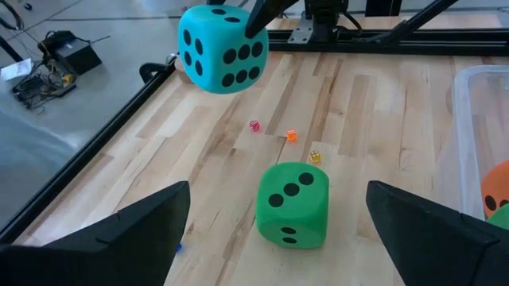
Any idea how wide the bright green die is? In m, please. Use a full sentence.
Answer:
For the bright green die, the width is 0.076m.
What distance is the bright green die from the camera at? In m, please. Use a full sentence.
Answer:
The camera sees the bright green die at a depth of 0.274m.
